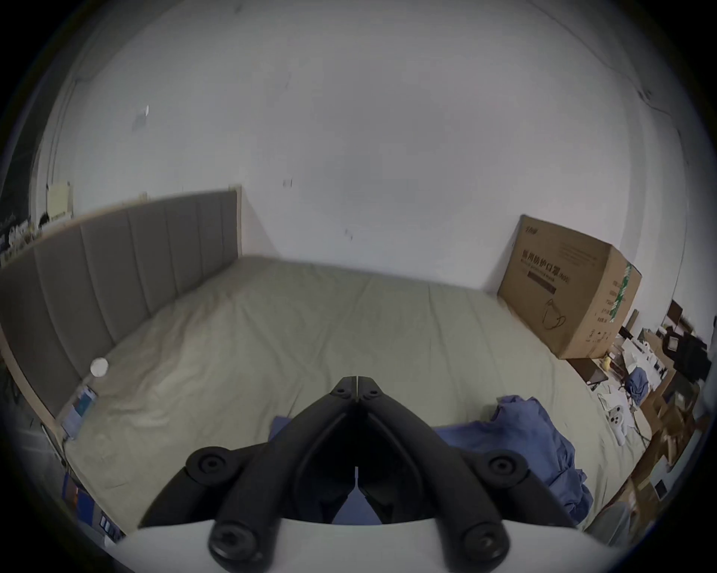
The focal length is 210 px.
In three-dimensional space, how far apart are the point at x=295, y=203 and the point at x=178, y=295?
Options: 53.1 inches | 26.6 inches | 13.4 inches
26.6 inches

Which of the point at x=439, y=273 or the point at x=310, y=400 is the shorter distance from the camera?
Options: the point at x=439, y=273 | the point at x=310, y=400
the point at x=310, y=400

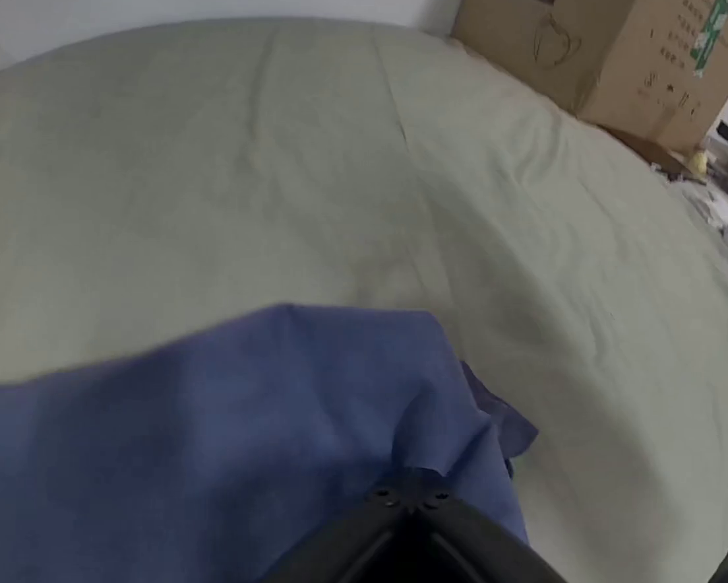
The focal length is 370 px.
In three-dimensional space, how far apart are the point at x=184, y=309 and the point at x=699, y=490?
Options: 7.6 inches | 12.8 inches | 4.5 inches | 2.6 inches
12.8 inches

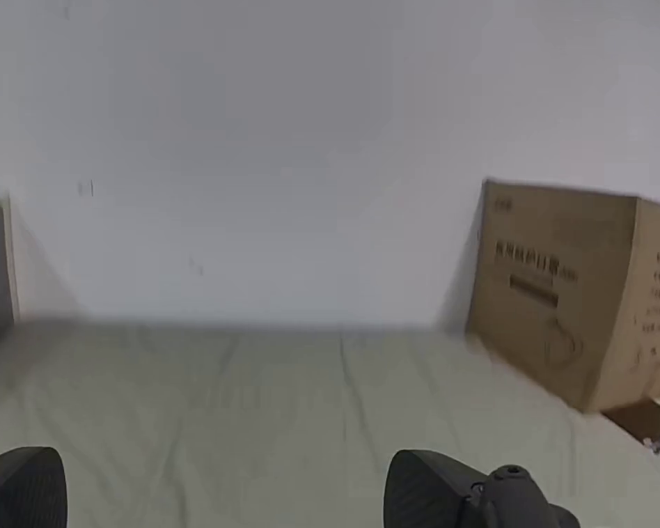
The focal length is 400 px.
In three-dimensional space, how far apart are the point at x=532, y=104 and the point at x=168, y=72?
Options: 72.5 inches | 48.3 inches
48.3 inches

